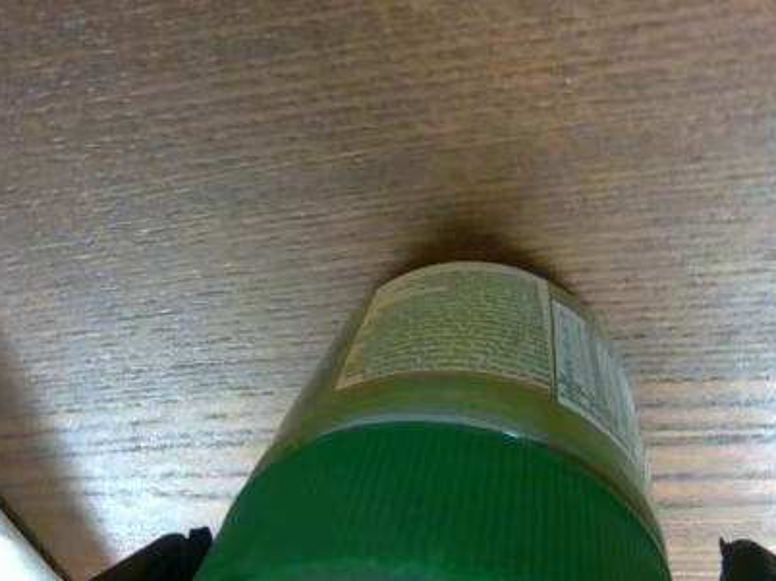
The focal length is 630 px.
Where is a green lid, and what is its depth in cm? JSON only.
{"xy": [431, 562], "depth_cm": 6.6}
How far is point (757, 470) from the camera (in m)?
0.148
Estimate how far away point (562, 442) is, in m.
0.086
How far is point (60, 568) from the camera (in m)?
0.197
